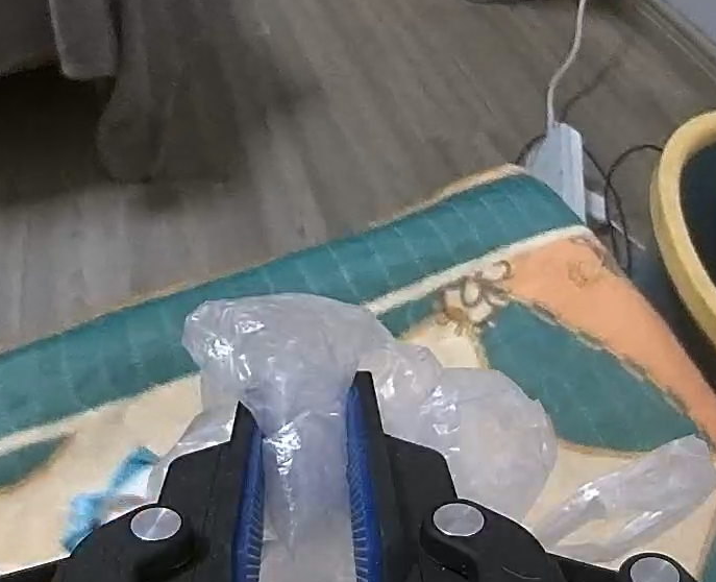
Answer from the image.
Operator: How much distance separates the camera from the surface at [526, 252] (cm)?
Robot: about 34.9 cm
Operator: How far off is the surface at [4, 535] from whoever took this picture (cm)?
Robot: about 25.0 cm
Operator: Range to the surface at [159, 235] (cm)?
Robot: about 66.0 cm
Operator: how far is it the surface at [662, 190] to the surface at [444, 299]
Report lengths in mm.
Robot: about 148 mm
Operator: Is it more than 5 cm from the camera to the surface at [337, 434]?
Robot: yes
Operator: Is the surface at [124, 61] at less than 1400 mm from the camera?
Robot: yes
